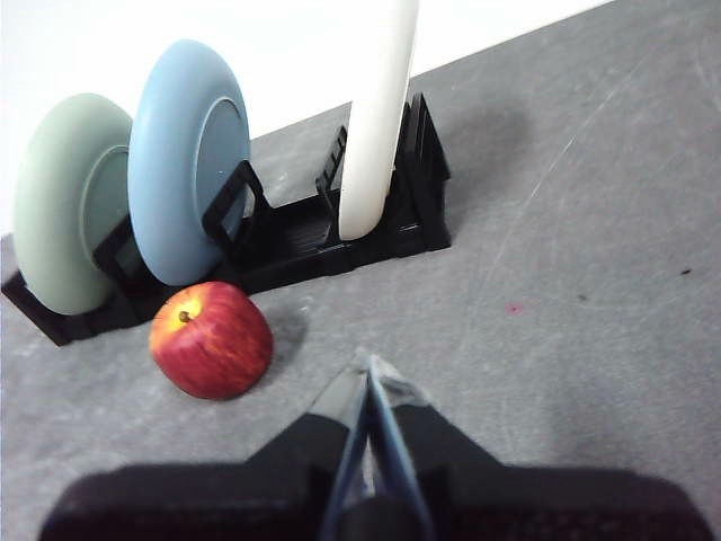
Q: What's the range from the camera to the spot at [195, 358]?
1. 6.8cm 2. 11.1cm 3. 18.3cm 4. 30.0cm
A: 4.
Q: The spot at [180, 76]: less than 72cm from camera?
1. Yes 2. No
A: 1.
Q: Q: distance between the spot at [195, 358] and the spot at [526, 83]?
1. 44.5cm 2. 22.7cm
A: 1.
Q: What is the distance between the camera and the spot at [568, 514]?
1. 2.7cm 2. 1.3cm 3. 5.3cm 4. 10.7cm
A: 3.
Q: the depth at the spot at [526, 83]?
1. 19.6cm 2. 32.7cm 3. 11.7cm 4. 54.7cm
A: 4.
